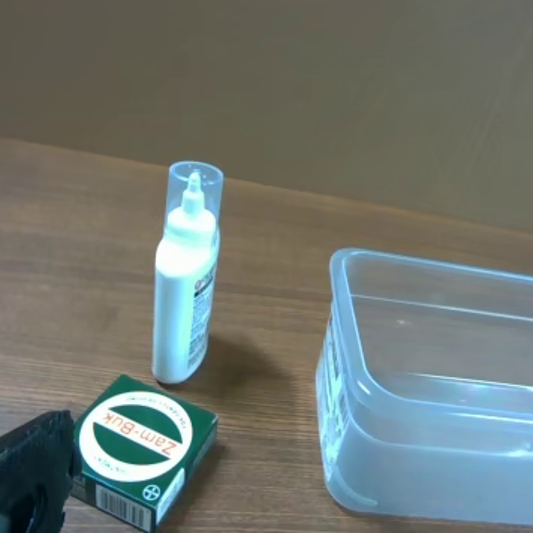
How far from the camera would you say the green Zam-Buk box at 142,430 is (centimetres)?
25.2 cm
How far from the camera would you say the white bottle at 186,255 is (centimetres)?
26.6 cm
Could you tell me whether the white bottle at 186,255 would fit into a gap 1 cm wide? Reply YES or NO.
NO
